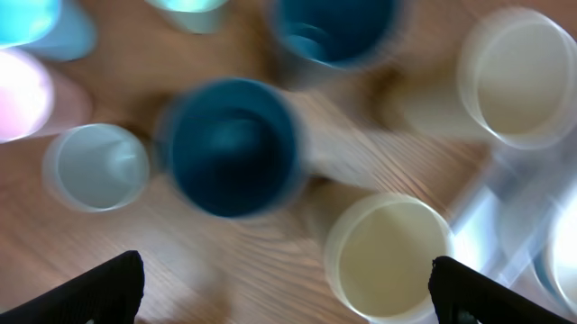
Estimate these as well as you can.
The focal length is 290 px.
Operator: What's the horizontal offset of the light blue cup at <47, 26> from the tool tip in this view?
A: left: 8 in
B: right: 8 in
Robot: A
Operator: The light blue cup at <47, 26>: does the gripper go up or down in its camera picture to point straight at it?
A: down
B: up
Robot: B
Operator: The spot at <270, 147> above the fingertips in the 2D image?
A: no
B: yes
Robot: B
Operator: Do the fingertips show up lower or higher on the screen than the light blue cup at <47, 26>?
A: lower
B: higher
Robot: A
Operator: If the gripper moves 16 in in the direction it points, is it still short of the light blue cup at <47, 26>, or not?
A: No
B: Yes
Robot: A
